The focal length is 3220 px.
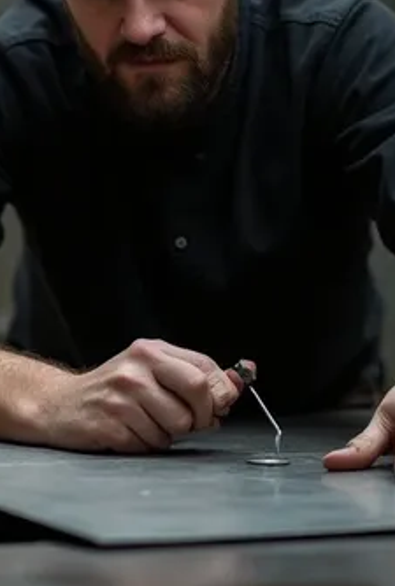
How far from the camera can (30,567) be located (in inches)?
77.6

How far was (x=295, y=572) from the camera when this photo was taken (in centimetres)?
192

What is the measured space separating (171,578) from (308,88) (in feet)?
4.40

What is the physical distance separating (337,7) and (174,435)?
741mm

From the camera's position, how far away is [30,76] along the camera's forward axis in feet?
10.5

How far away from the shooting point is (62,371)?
278 cm

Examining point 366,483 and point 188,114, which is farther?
point 188,114

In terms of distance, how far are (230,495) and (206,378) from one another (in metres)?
0.26

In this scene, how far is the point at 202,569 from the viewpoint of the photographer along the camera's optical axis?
1934 mm

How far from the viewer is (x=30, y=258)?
344 cm

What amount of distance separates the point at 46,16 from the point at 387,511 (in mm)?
1213

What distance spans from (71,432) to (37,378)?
12 cm

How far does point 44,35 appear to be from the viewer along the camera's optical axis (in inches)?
128

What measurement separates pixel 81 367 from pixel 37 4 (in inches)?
15.0

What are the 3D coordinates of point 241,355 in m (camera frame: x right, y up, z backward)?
(0.04, -0.06, -3.29)

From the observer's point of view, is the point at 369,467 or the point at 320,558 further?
the point at 369,467

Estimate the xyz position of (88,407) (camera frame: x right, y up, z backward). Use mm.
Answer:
(-88, -93, -2613)

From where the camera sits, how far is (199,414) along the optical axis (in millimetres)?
2565

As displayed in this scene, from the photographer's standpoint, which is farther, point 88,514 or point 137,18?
point 137,18

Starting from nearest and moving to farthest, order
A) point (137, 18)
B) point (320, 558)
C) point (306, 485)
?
point (320, 558) < point (306, 485) < point (137, 18)

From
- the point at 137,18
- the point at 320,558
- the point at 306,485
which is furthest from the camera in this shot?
the point at 137,18

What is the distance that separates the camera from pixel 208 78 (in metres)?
3.07

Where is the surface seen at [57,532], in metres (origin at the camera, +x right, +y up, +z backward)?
(-0.09, -0.16, -2.13)
